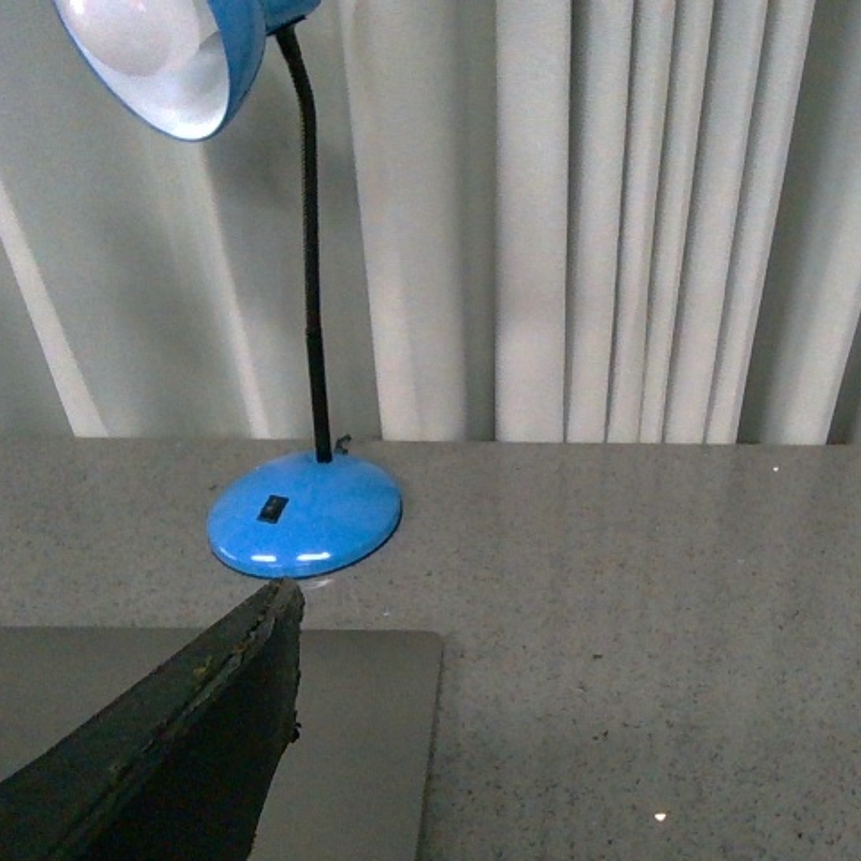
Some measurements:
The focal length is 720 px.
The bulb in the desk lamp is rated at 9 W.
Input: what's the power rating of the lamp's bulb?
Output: The lamp's bulb is rated at 9 W.
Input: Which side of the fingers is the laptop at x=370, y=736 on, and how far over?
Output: Left 86 millimeters
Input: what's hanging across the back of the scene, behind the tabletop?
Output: a pale pleated curtain
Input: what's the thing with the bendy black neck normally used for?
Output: It's used to light up a desk or work area.
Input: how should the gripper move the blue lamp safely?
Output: hold it by the base, avoid the bulb
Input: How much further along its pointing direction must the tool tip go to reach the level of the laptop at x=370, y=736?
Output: 162 millimeters
